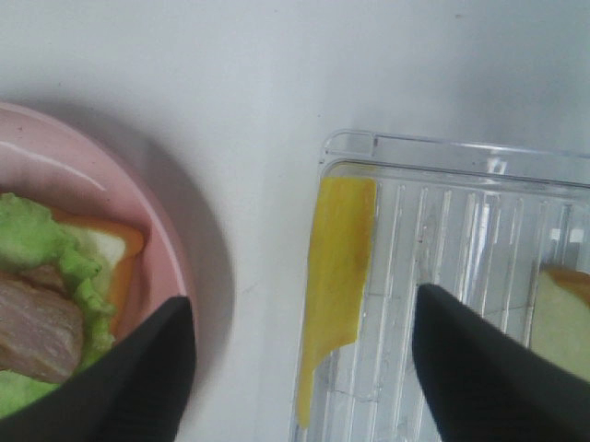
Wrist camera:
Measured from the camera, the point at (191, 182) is twenty-three centimetres away.
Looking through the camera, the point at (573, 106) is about twenty-one centimetres away.
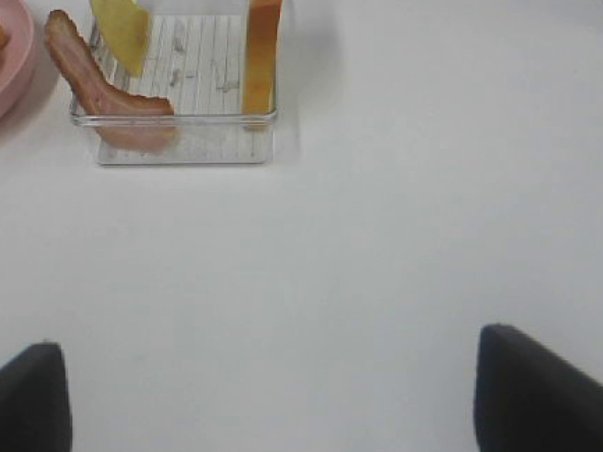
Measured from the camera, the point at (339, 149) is forty-eight centimetres away.
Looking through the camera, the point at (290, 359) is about thirty-eight centimetres away.
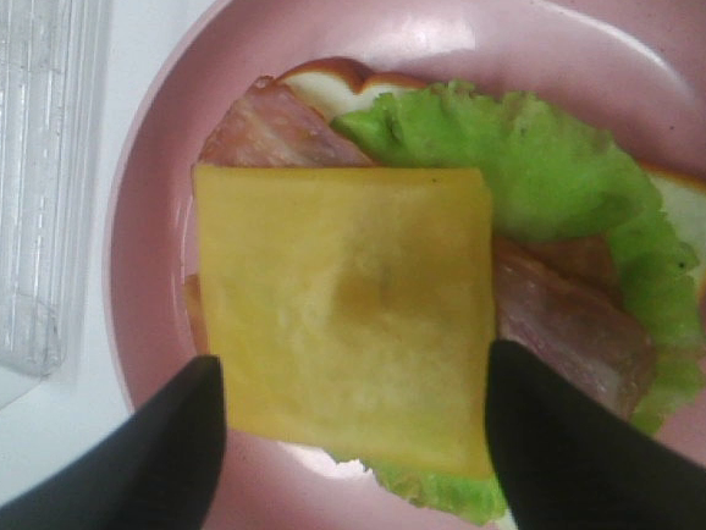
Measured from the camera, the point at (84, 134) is twenty-three centimetres away.
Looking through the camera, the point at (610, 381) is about fourteen centimetres away.
